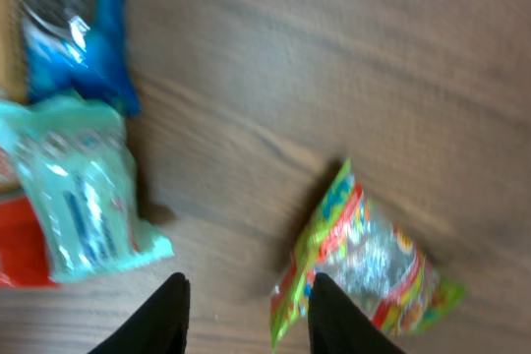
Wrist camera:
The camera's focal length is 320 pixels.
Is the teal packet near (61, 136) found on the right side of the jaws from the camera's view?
no

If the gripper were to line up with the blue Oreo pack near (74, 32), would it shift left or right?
left

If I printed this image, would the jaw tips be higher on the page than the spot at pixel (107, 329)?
yes

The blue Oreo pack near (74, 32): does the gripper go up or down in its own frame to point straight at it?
up

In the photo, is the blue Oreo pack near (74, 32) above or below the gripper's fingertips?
above

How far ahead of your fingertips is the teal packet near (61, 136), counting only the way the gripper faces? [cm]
about 8.5 centimeters

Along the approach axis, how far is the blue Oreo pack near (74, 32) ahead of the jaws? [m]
about 0.103 meters

